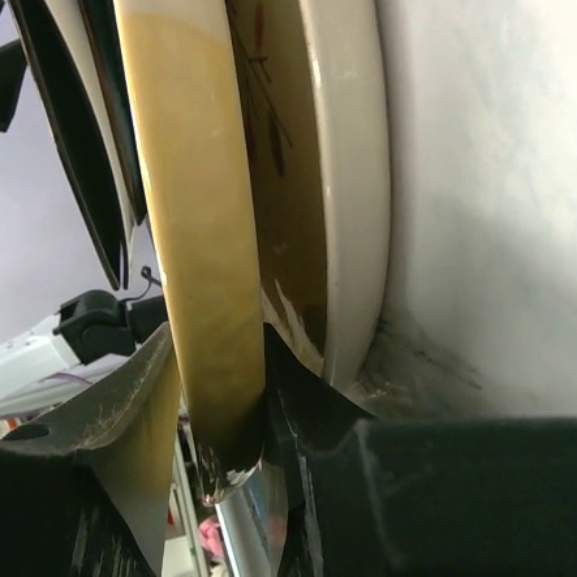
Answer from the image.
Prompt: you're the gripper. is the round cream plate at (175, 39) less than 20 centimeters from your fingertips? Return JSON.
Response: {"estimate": true}

